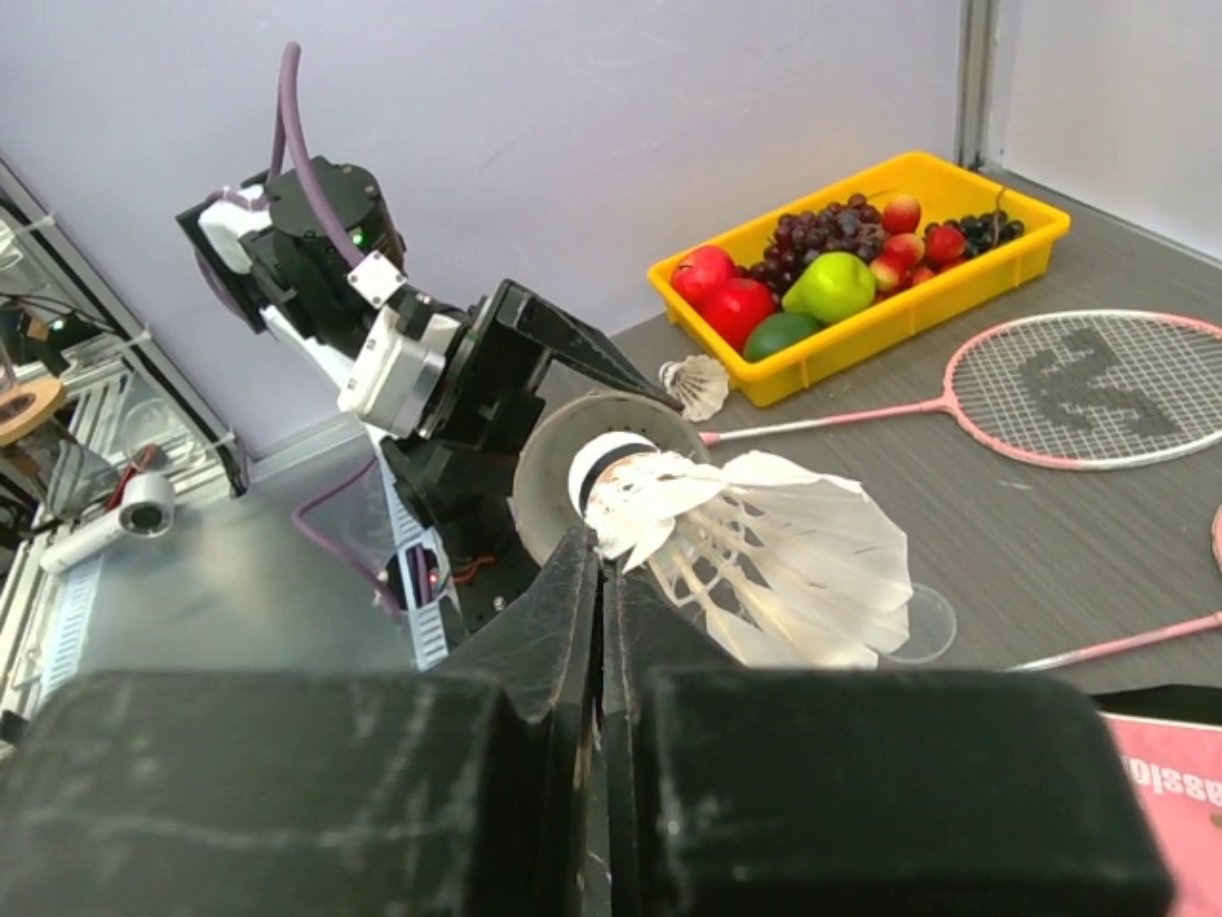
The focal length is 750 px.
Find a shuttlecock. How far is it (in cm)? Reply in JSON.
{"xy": [791, 562], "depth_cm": 14.2}
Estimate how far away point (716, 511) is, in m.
0.15
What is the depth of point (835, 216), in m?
0.79
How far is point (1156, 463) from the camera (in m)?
0.58
